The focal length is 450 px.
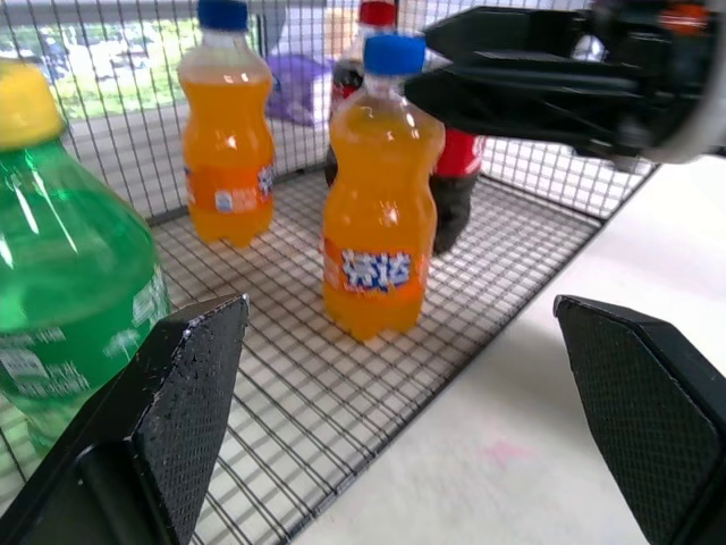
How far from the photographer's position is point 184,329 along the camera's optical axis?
7.3 cm

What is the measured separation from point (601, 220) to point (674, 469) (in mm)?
392

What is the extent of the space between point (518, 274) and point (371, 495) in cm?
20.7

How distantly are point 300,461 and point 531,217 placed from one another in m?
0.309

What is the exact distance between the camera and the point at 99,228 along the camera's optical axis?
0.150 m

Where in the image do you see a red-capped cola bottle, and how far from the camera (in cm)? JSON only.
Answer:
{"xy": [459, 169], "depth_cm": 30.7}

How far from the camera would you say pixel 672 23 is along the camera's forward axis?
5.48 inches

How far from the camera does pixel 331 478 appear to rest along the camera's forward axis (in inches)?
7.85

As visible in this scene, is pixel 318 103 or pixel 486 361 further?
pixel 318 103

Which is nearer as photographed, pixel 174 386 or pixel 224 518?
pixel 174 386

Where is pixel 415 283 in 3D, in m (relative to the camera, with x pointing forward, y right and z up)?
(0.262, 0.031, -0.005)

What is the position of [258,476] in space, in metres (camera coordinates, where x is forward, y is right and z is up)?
(0.198, -0.047, -0.090)

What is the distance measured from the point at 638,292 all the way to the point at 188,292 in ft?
1.052

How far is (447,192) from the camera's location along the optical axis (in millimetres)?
317

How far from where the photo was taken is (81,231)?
145 millimetres

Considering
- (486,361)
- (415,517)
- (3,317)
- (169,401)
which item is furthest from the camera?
(486,361)

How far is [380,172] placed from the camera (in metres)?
0.224

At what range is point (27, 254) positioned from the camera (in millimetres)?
135
